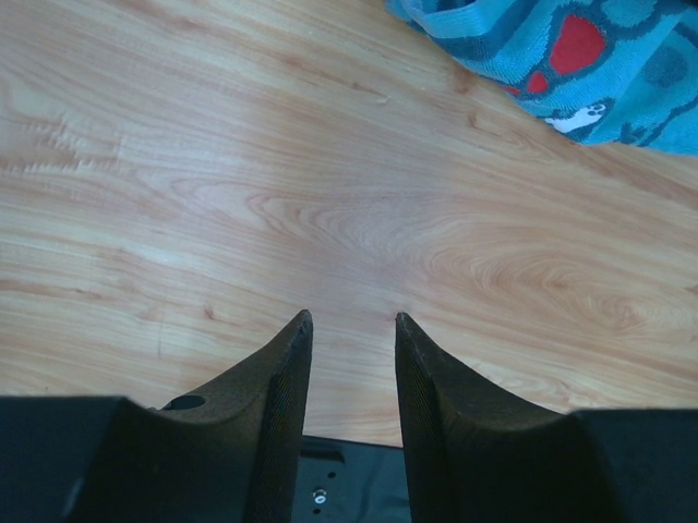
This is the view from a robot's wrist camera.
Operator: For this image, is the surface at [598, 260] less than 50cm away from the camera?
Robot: yes
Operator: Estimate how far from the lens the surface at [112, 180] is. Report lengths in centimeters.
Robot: about 23.6cm
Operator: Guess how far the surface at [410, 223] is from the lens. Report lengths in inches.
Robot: about 11.1in
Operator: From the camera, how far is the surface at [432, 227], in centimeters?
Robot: about 28.6cm
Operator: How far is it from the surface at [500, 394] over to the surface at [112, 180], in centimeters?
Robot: about 23.7cm
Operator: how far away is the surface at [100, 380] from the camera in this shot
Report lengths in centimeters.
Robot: about 28.0cm
